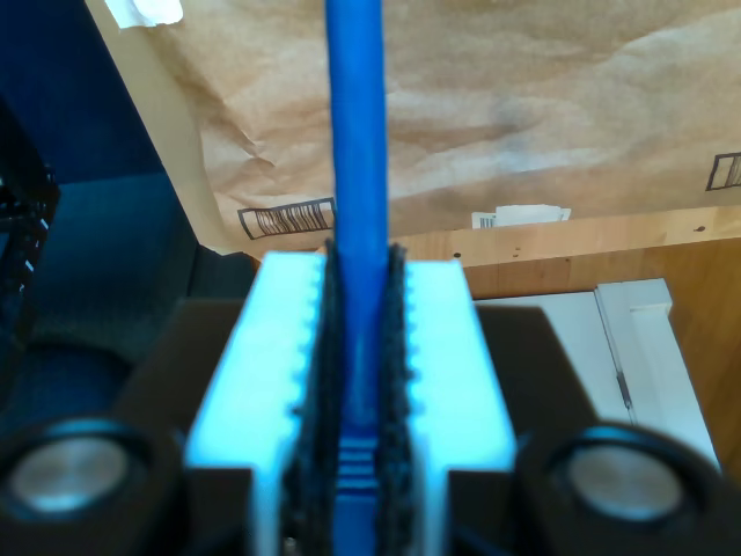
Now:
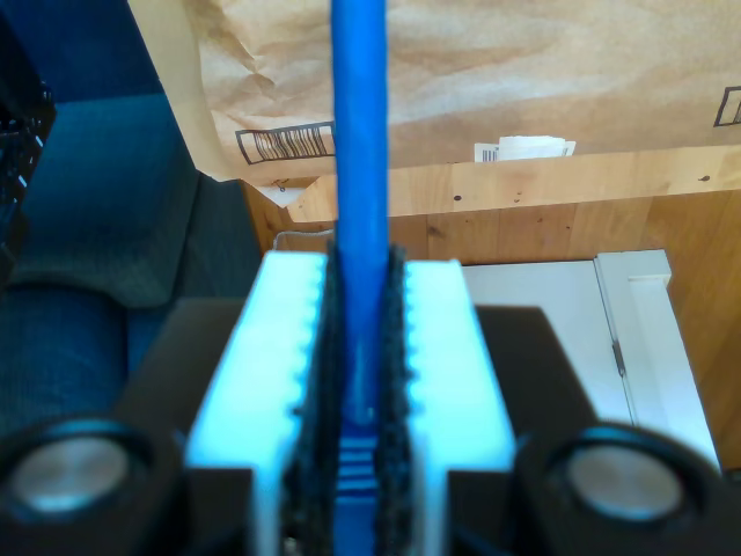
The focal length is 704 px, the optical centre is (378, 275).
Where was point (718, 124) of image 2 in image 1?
[710, 188]
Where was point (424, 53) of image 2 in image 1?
[419, 133]
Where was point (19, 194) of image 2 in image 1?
[25, 278]
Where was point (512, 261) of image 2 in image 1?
[513, 295]
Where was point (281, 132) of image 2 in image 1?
[283, 209]
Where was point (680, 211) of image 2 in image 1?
hidden
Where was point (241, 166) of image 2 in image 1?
[243, 241]
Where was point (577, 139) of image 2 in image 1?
[572, 206]
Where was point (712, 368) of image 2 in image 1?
[718, 394]
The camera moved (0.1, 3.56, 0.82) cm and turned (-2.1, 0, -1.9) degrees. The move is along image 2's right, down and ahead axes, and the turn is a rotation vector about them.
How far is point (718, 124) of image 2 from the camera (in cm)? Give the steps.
Same point in image 1: (710, 188)
Lens distortion: small
Without the rotation = (710, 188) rotated by (2.1, 0, 1.9) degrees = (715, 173)
Shift in y = 173 − 124 = 49 px
Pixels from centre = 173 − 275 = -102 px
Depth = (focal length × move down − pixels from centre × move ahead) / shift = (704 × 3.56 − (-102) × 0.82) / 49 = (2506.24 − (-83.64)) / 49 = 2589.88 / 49 = 52.9 cm
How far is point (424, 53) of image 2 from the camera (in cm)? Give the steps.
Same point in image 1: (419, 133)
Lens distortion: small
Without the rotation = (419, 133) rotated by (2.1, 0, 1.9) degrees = (424, 107)
Shift in y = 107 − 53 = 54 px
Pixels from centre = 107 − 275 = -168 px
Depth = (focal length × move down − pixels from centre × move ahead) / shift = (704 × 3.56 − (-168) × 0.82) / 54 = (2506.24 − (-137.76)) / 54 = 2644 / 54 = 49.0 cm
